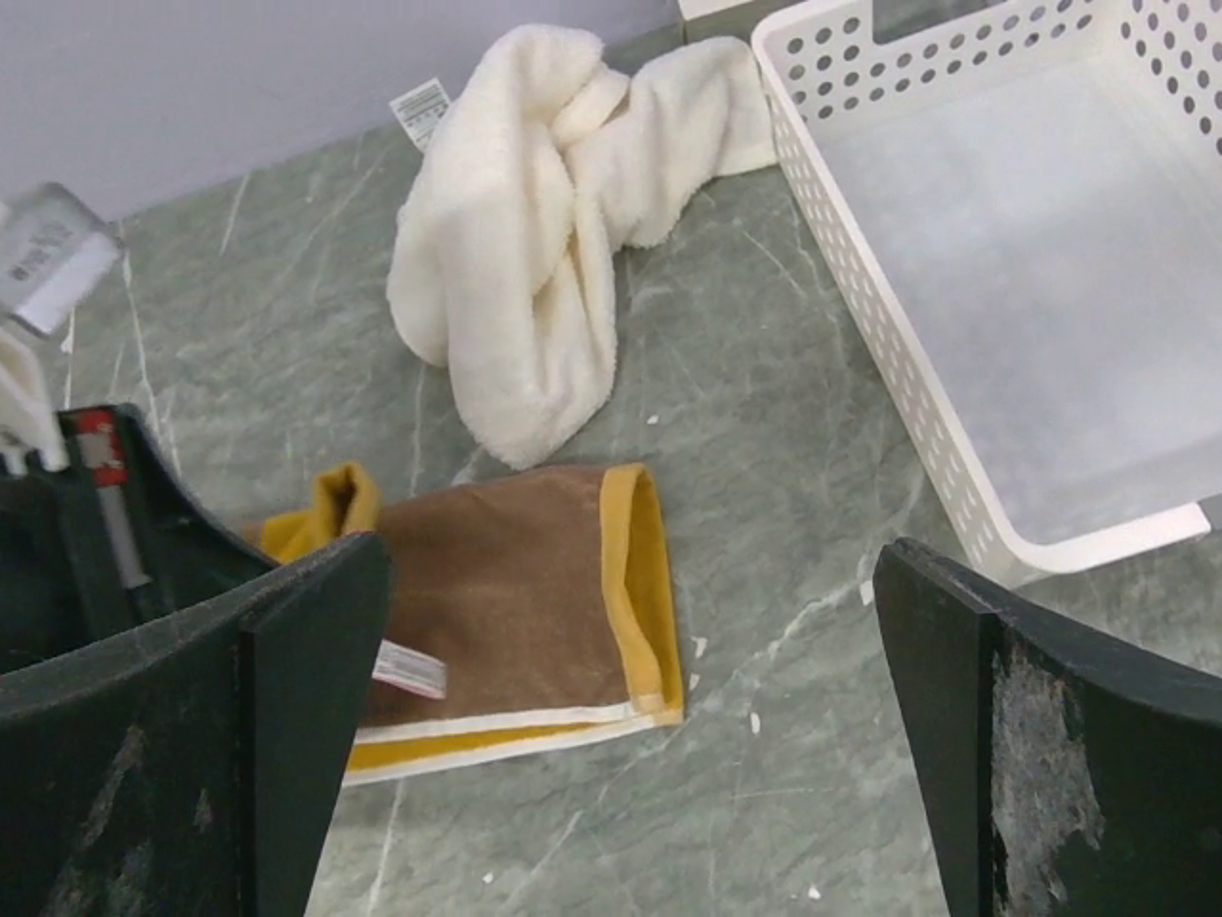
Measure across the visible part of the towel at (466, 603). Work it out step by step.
Actual size ≈ 12.6 cm
Edge pixels: (447, 490), (493, 759)
Apparent size = √((493 - 447)² + (759 - 490)²) = 273 px
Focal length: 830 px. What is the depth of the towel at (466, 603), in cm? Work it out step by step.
Depth = focal length · actual size / apparent size = 830 · 12.6 / 273 = 38.3 cm
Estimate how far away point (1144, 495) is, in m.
0.358
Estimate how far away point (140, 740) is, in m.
0.079
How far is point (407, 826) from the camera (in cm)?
35.9
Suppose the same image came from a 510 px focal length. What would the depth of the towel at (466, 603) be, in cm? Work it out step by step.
Depth = focal length · actual size / apparent size = 510 · 12.6 / 273 = 23.5 cm
